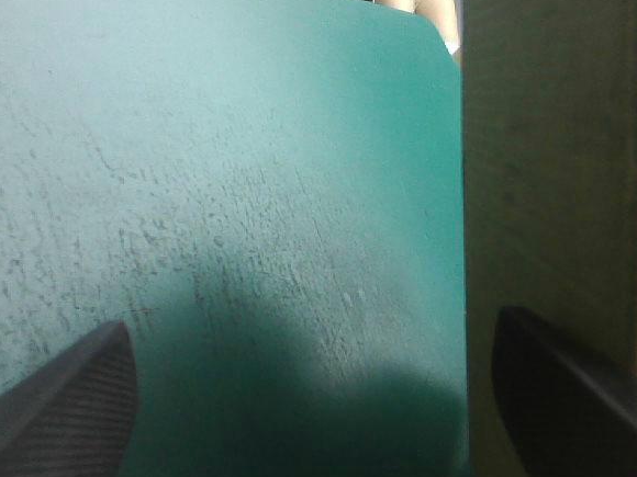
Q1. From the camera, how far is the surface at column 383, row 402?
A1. 42.2 centimetres

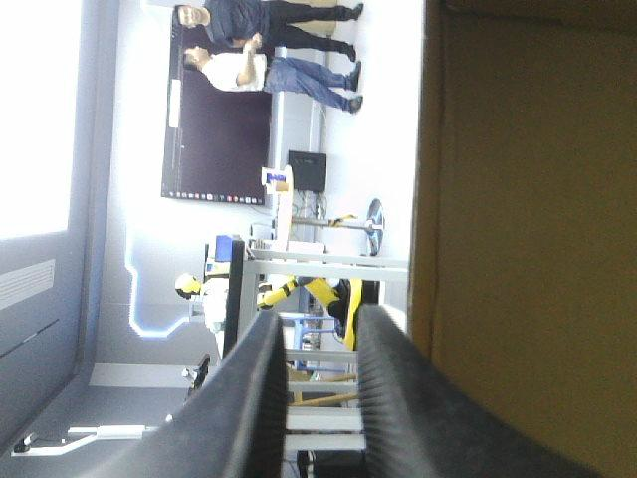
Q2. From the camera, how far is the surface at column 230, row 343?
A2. 217.5 centimetres

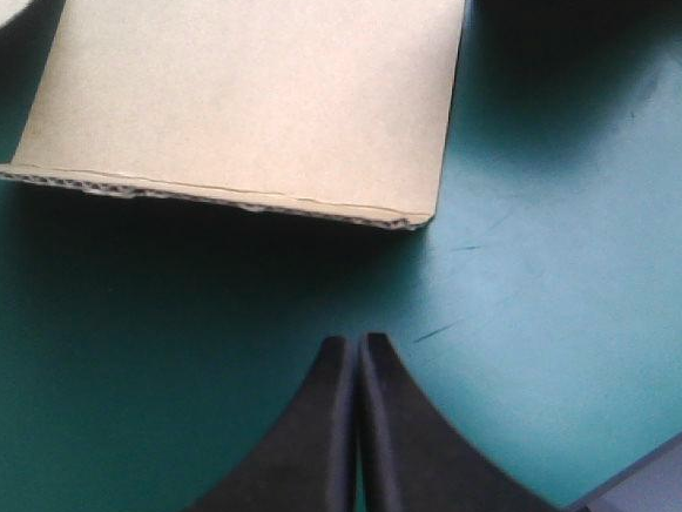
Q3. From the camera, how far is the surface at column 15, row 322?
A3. 22.7 centimetres

